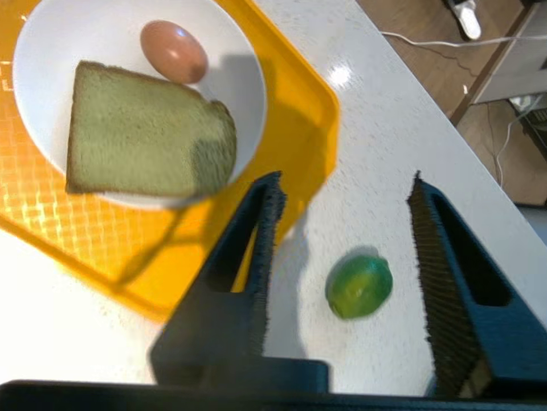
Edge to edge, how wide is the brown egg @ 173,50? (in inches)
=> 1.6 inches.
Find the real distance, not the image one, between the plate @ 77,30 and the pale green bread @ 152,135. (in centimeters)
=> 9.3 centimeters.
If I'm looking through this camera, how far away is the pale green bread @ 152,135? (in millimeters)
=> 311 millimeters.
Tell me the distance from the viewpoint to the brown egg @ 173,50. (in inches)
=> 11.7 inches.
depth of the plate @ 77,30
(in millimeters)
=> 281 millimeters.
